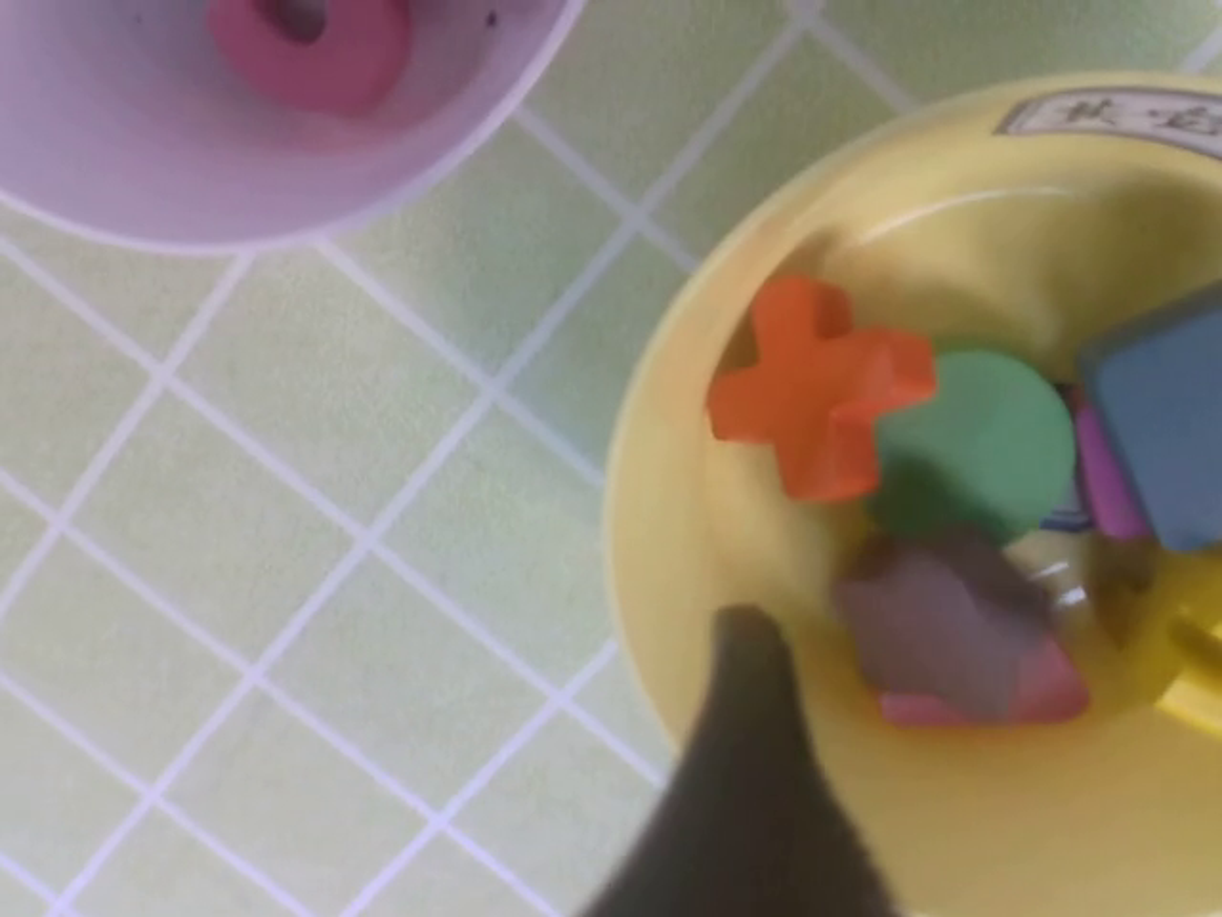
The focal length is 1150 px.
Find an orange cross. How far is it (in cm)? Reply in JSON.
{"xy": [825, 377], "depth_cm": 18.0}
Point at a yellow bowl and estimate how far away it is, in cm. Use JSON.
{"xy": [1024, 214], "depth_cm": 18.6}
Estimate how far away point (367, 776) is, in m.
0.246
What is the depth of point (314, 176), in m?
0.177
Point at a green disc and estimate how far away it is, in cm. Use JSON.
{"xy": [982, 457], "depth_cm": 18.7}
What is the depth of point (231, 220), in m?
0.167
